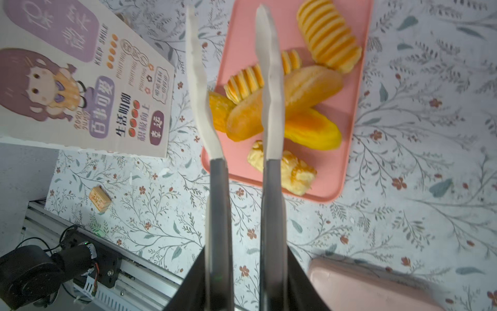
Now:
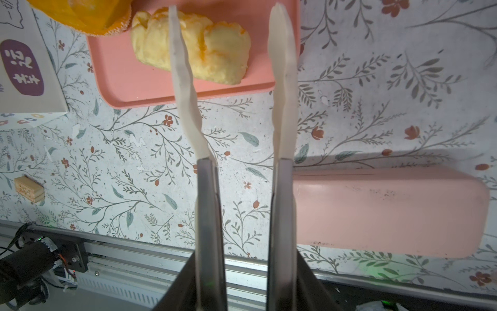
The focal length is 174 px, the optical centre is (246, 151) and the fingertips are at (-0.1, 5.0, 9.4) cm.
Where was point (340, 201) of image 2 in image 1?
[355, 295]
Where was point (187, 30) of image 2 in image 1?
[288, 165]
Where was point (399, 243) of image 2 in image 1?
out of view
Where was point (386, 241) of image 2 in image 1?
out of view
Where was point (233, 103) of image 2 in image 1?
[291, 199]
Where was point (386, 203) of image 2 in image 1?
[387, 307]
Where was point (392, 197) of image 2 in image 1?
[389, 302]
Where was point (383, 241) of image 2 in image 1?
out of view
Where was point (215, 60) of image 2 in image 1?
[299, 184]
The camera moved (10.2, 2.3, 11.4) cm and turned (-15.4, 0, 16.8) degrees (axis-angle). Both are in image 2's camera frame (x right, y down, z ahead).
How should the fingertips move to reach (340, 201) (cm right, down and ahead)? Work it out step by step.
Same point in image 1: (355, 295)
Lens distortion: small, but non-square pixels can throw off triangulation
Estimated depth: about 15.9 cm
Right of the camera: about 8.6 cm
Down from the camera: about 4.3 cm
From the fingertips = (right, down, depth) - fingertips = (8.6, 4.3, 15.9) - (-0.1, 5.0, 9.4) = (8.7, -0.7, 6.5) cm
Between the fingers? no
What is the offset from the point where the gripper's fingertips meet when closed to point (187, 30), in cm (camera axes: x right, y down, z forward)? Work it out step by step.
Same point in image 1: (288, 165)
Lens distortion: small
With the camera's turn undone = (288, 165) rotated by (15.4, 0, -16.8) degrees = (284, 105)
Parallax in x = 284 - 187 = 97 px
Pixels from centre = 284 - 246 = 38 px
Depth = (focal length * move right - pixels from centre * move ahead) / parallax = (174 * 10.2 - 38 * 11.4) / 97 = (1774.8 - 433.2) / 97 = 1341.6 / 97 = 13.8 cm
Right of the camera: about -4.7 cm
Down from the camera: about -9.0 cm
From the fingertips = (right, down, depth) - fingertips = (-4.7, -9.0, 13.8) - (-0.1, 5.0, 9.4) = (-4.6, -14.0, 4.4) cm
Between the fingers? no
